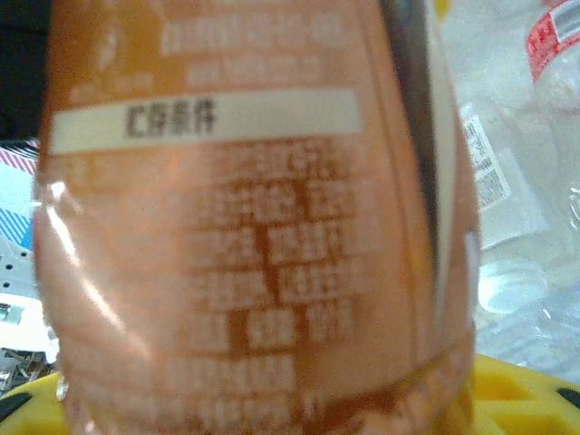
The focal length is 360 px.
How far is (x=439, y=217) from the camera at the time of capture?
6.3 centimetres

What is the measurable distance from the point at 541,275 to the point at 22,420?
0.944ft

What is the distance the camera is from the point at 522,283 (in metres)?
0.251

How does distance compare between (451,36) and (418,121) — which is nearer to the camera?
(418,121)

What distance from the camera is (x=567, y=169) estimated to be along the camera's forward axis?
0.258 metres

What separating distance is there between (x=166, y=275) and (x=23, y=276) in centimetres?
41.9

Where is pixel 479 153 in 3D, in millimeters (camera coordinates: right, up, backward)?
(144, 48, -263)

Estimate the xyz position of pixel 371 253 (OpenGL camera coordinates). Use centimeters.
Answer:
(1.3, -0.5, -5.6)

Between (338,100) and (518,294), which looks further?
(518,294)

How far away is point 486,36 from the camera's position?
37.7 cm

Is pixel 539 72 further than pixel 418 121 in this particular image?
Yes

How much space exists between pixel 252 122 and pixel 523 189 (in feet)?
0.811

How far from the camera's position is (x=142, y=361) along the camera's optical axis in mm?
50

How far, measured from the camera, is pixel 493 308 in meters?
0.260

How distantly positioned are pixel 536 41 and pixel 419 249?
0.285 metres

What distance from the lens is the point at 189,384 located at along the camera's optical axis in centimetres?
4.9

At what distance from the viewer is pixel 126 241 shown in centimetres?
5.3

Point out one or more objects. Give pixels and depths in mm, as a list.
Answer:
- orange bottle (254,227): 53 mm
